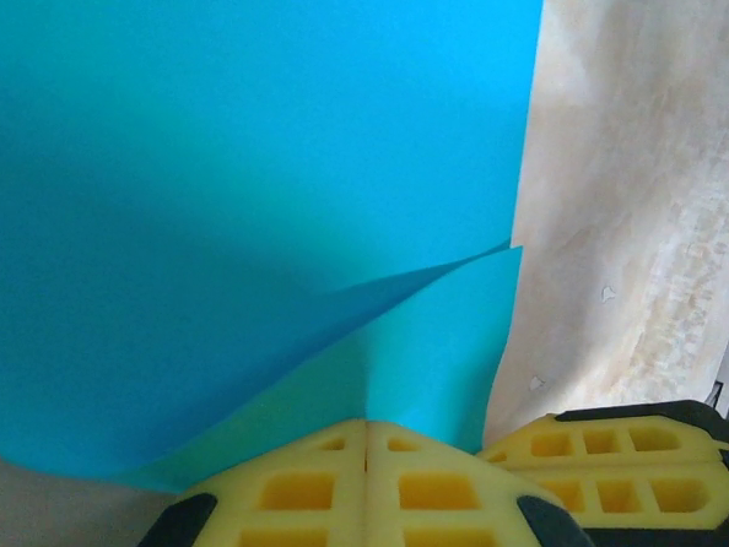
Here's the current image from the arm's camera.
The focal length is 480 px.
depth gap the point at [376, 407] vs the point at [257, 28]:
1.5 in
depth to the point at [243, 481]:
2.7 in
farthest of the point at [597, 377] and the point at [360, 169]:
the point at [597, 377]
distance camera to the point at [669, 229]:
8.6 in
